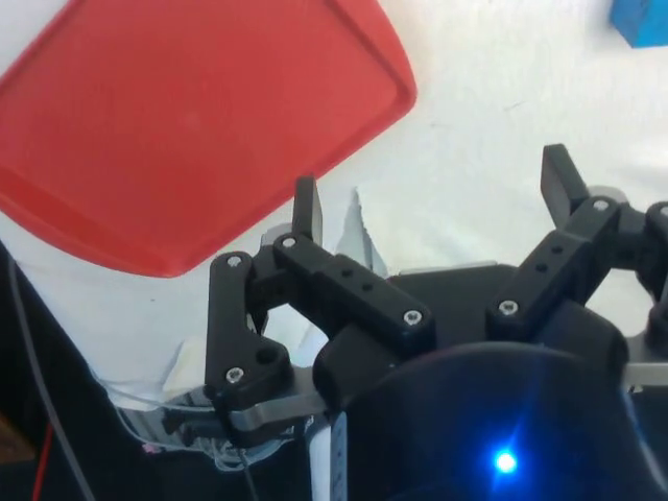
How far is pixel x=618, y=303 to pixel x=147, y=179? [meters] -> approx 0.607 m
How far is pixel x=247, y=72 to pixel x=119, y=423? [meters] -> approx 0.792 m
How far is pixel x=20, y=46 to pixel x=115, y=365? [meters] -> approx 0.467 m
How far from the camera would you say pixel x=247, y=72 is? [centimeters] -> 54.2 cm.
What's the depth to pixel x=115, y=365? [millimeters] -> Roughly 855 mm from the viewpoint.
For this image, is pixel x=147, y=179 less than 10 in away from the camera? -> No
